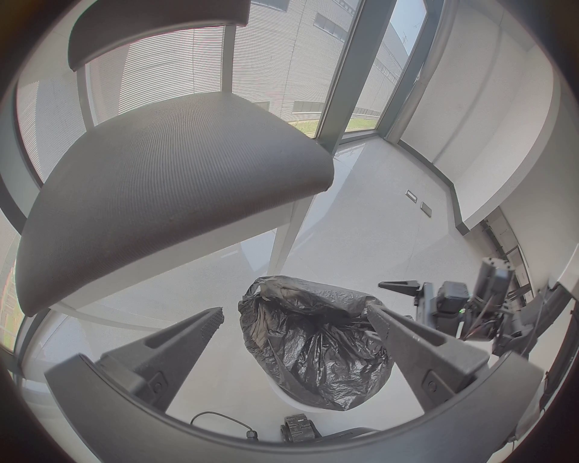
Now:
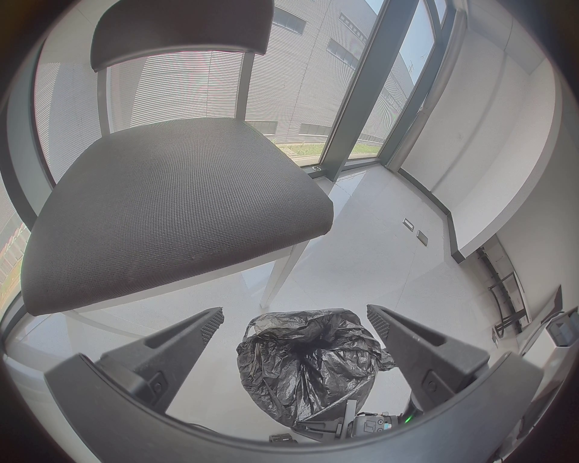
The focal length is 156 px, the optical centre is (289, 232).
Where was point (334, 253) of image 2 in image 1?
[337, 227]
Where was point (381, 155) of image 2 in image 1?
[379, 128]
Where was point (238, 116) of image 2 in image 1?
[225, 89]
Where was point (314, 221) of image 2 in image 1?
[312, 173]
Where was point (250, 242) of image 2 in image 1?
[238, 196]
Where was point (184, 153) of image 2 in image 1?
[166, 123]
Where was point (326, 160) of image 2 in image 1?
[322, 134]
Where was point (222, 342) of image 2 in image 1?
[231, 326]
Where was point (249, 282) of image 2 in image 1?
[252, 262]
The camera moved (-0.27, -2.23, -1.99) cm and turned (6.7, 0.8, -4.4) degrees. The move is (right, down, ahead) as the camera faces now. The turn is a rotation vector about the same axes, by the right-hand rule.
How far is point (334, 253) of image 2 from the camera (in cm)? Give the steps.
In image 1: (337, 227)
Lens distortion: small
Corrected for the turn = (337, 227) rotated by (-6.7, -0.8, 4.4) degrees = (334, 249)
Parallax in y = 249 − 253 = -4 px, too small to triangulate
Estimated depth ≈ 72.8 cm
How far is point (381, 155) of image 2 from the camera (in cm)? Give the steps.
In image 1: (379, 128)
Lens distortion: too large to triangulate
Estimated depth ≈ 193.9 cm
